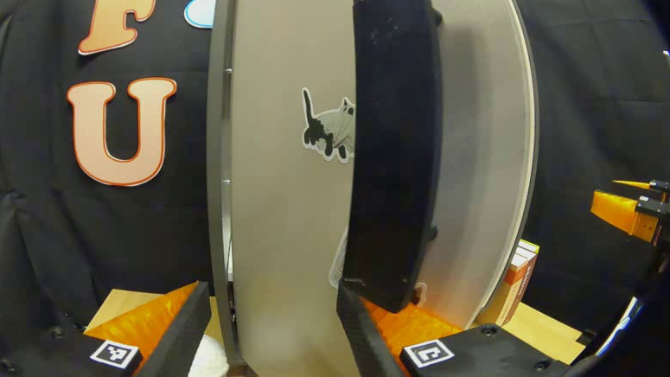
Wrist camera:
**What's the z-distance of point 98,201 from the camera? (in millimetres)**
527 mm

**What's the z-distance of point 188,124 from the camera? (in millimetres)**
559 mm

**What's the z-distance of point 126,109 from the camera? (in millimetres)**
492 mm

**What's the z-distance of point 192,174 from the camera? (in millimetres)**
598 mm

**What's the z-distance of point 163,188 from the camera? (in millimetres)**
583 mm

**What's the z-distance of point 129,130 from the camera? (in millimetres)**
511 mm

